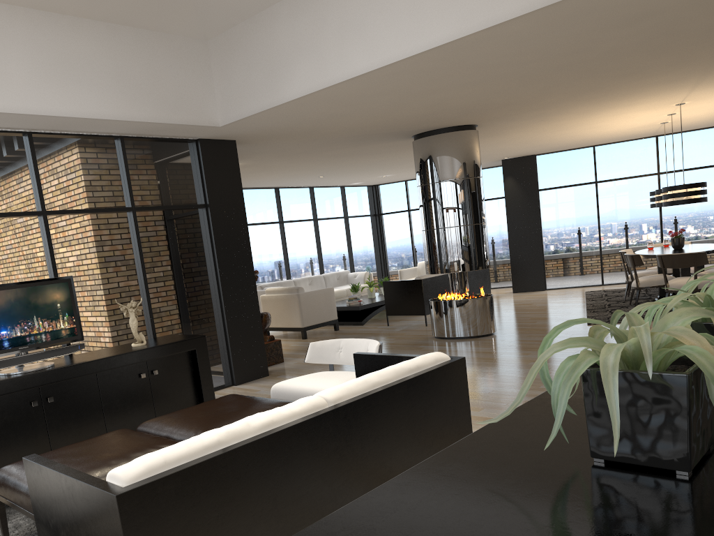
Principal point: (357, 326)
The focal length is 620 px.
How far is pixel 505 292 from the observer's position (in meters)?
13.3

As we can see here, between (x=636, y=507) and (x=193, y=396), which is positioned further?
(x=193, y=396)

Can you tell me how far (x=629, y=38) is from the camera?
4755mm

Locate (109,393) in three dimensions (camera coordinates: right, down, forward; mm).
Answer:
(-2120, 574, 5280)

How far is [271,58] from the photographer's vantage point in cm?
549

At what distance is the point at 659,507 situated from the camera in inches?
30.4

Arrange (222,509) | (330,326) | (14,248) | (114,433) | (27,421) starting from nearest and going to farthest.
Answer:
(222,509), (114,433), (27,421), (14,248), (330,326)

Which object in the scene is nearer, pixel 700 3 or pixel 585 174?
pixel 700 3

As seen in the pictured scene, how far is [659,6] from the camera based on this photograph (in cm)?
407

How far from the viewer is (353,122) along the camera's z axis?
22.2ft

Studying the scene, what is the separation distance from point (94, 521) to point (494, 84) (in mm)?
5152

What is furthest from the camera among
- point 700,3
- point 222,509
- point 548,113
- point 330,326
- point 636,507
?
point 330,326

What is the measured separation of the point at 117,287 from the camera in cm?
605

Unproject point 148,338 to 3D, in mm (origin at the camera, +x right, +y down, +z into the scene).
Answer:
(-2136, 113, 6295)

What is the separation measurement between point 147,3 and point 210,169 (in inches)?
71.2

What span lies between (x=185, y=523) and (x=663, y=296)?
8.92m

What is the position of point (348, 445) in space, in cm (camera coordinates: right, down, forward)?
(-4, 52, 271)

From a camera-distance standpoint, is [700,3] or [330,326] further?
[330,326]

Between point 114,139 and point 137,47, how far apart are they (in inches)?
37.2

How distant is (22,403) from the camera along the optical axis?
15.7 ft

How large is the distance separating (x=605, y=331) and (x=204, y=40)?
603cm

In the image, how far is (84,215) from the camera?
19.1 ft

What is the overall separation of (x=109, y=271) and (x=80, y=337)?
3.07 ft
